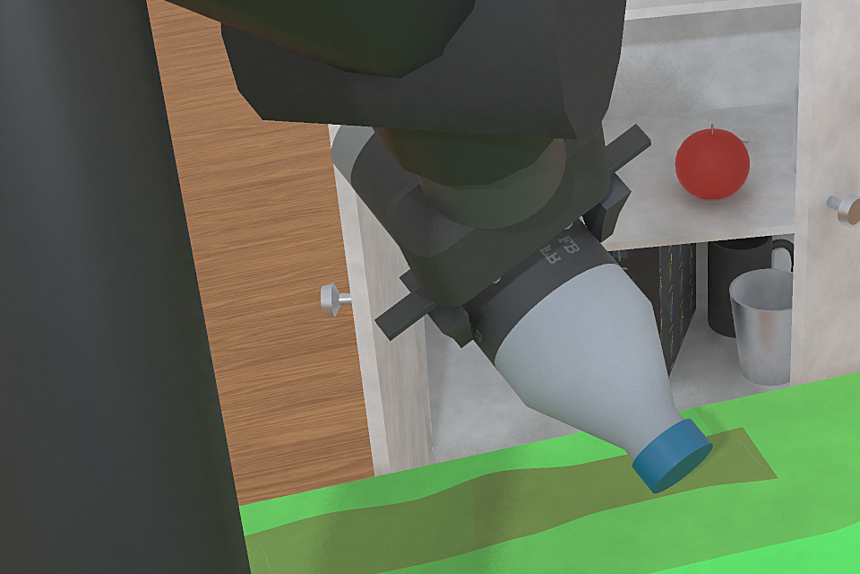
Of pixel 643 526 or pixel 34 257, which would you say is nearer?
pixel 34 257

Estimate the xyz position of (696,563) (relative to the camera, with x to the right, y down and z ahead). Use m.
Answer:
(0.110, 0.114, 0.685)

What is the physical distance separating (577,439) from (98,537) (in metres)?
0.476

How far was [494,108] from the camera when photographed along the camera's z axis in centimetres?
42.4

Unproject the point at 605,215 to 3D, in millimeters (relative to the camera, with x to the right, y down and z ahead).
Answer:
(67, -27, 635)

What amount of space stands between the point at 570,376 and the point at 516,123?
0.743 feet

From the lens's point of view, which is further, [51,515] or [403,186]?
[403,186]

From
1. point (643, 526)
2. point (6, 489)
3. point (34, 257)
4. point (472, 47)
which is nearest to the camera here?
point (34, 257)

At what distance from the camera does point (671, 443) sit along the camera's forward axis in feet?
2.083

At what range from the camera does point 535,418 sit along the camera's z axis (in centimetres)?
179.2

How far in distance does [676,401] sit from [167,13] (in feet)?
6.984

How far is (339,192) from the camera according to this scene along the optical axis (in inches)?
49.90

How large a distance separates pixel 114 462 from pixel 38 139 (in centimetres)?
6.6

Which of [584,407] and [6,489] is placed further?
[584,407]

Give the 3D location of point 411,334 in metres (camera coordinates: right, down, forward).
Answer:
(-0.018, 0.046, 1.630)

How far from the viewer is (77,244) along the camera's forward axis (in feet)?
0.922

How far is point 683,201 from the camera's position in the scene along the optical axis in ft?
5.511

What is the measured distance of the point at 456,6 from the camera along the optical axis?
1.311 feet

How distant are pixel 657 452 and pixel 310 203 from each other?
219.1cm

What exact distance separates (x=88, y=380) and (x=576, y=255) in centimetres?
38.1

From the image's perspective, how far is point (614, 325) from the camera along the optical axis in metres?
0.641

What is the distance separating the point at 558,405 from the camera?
65.0cm

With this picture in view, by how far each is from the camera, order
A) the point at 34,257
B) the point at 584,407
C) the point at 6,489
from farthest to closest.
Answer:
the point at 584,407, the point at 6,489, the point at 34,257
